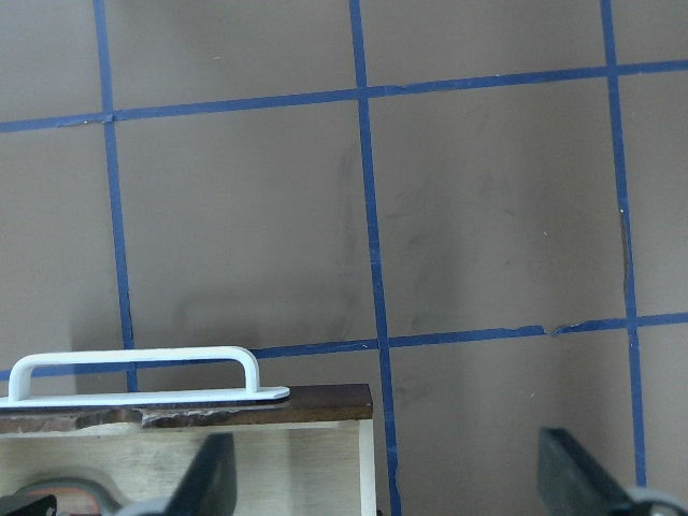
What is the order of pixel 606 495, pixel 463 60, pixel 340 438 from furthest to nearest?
1. pixel 463 60
2. pixel 340 438
3. pixel 606 495

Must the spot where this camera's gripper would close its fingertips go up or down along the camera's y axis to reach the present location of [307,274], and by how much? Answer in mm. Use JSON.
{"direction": "up", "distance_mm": 41}

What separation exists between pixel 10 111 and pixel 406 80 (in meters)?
0.383

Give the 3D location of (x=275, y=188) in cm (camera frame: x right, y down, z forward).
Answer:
(-7.1, -6.3, 47.6)

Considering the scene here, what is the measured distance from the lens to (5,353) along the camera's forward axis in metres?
0.481

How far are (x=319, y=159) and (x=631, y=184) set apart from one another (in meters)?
0.298

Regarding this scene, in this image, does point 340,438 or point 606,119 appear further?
point 606,119

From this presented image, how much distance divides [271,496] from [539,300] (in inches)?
11.67

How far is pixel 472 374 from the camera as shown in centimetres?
47.9

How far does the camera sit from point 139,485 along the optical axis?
0.357 meters

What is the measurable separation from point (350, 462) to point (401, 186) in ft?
0.821

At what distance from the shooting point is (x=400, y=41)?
472 mm

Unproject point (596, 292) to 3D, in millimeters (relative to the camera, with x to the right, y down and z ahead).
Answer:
(236, 36, 476)

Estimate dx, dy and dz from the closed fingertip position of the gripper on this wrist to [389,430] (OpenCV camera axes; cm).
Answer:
(2.7, 11.0, 32.1)

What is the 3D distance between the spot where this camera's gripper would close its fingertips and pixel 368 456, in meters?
0.173

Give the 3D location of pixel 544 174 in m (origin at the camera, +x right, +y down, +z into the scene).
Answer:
(0.185, -0.077, 0.474)

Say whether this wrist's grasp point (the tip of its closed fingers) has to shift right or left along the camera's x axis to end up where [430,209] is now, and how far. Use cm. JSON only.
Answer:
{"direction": "right", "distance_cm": 6.6}

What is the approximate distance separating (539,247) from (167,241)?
0.356 metres

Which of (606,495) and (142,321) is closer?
(606,495)

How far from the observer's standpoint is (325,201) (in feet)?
1.560

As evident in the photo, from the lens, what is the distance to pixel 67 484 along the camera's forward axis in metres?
0.355

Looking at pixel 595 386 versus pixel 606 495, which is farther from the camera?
pixel 595 386

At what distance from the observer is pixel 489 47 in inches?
18.55

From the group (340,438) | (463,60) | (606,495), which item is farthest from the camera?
(463,60)

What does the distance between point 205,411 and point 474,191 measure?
311 mm

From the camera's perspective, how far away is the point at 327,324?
1.569ft

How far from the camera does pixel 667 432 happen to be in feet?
1.570
